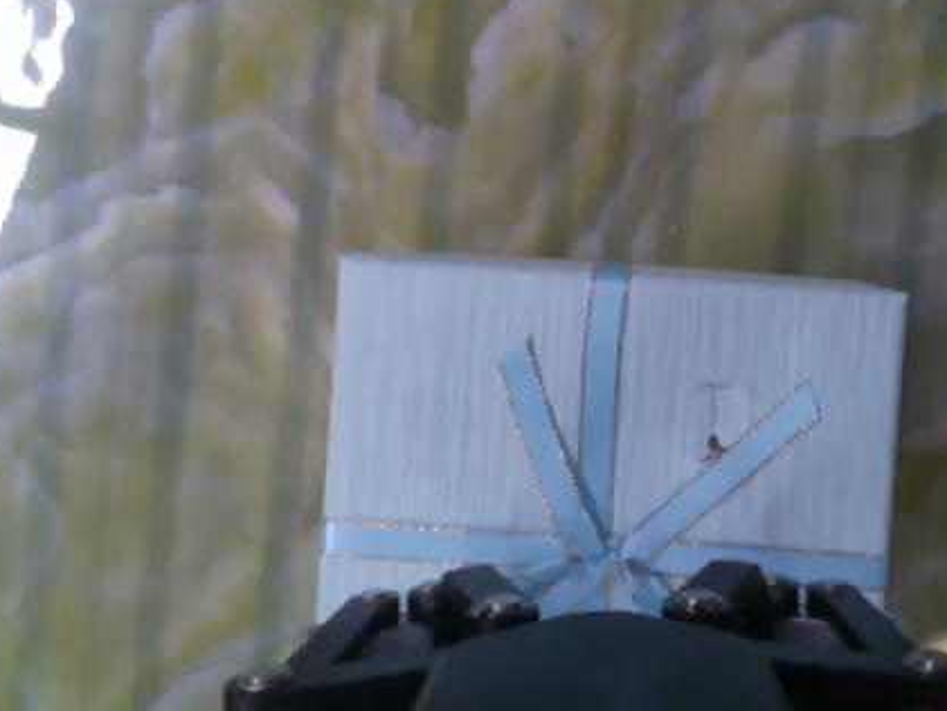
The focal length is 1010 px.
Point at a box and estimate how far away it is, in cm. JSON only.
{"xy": [610, 421], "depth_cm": 25.4}
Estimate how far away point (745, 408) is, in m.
0.254
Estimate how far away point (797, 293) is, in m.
0.253
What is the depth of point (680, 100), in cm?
32.1
